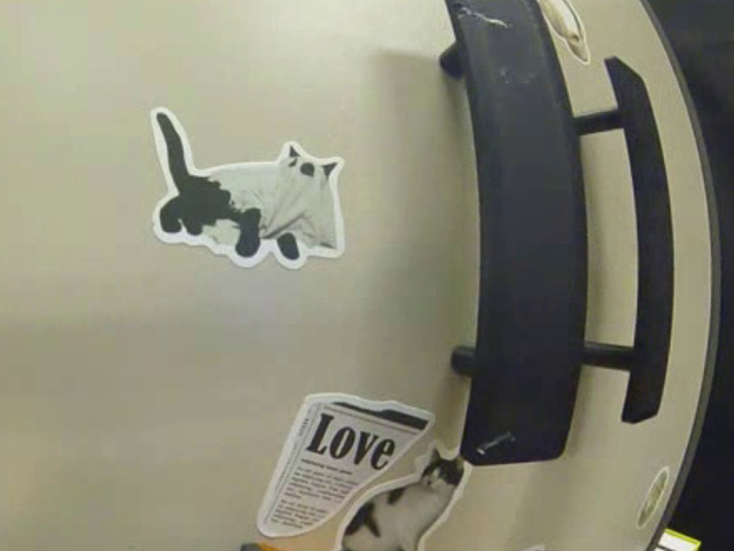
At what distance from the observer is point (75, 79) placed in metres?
0.130

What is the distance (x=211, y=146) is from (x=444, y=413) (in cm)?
12.0

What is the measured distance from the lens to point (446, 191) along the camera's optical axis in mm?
176

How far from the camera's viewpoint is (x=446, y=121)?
178 millimetres

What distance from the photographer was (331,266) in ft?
0.520

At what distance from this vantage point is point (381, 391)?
165mm

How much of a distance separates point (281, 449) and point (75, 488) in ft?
0.208

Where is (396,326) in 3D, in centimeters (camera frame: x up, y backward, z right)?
(-1.7, -16.7, 1.0)

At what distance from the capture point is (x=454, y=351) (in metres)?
0.175

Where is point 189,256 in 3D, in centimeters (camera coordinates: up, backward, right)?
(0.6, -14.2, -4.9)

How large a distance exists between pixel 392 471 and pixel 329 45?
156 millimetres

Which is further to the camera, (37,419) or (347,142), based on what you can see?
(347,142)

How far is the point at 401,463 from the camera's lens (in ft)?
0.556

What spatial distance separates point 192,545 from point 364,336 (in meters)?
0.091

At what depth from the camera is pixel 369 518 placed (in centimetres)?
16.6

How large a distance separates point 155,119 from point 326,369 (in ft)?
0.317

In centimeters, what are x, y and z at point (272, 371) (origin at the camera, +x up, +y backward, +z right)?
(-3.1, -15.1, -2.7)

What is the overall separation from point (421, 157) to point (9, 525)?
0.185 meters

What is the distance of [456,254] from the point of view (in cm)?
17.6
